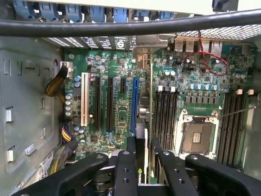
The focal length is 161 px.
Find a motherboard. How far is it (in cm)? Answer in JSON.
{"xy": [118, 118], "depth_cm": 27.4}
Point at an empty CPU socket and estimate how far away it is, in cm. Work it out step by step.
Position in the image: (198, 137)
Edges: (182, 137), (209, 138)
Size in pixels = sqrt((209 - 182)^2 + (138 - 137)^2) = 27 px
Physical size: about 5.0 cm
Depth = focal length * physical size / size in pixels = 161 * 5.0 / 27 = 29.8 cm
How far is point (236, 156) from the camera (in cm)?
29.3
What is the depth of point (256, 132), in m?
0.27
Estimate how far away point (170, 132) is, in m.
0.28
